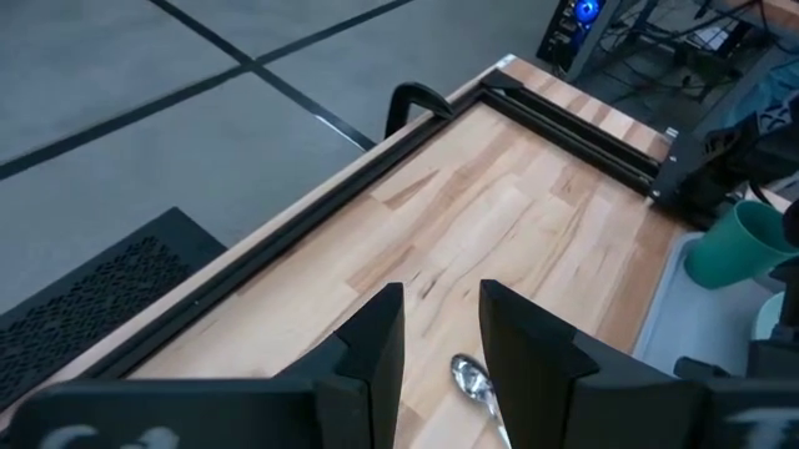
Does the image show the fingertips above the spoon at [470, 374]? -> Yes.
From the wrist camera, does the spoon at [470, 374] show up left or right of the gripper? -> Right.
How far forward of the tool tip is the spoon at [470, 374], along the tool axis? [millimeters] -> 229 mm.
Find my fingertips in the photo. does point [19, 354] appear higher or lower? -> Lower.
